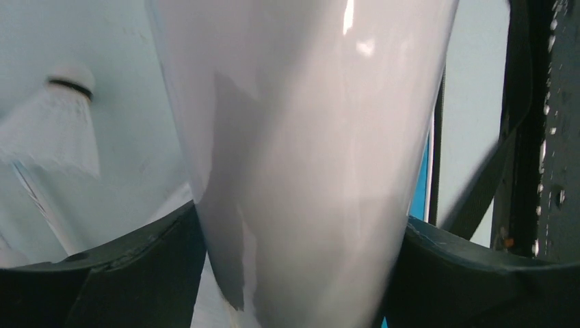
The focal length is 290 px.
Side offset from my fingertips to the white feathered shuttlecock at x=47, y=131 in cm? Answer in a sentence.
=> Laterally, the white feathered shuttlecock at x=47, y=131 lies away from the gripper tips by 15.2 cm left.
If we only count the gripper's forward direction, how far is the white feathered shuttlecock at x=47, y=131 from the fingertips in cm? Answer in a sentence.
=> Along where the gripper points, the separation between its tips and the white feathered shuttlecock at x=47, y=131 is 5.2 cm.
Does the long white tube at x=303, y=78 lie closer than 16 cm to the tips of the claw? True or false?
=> true
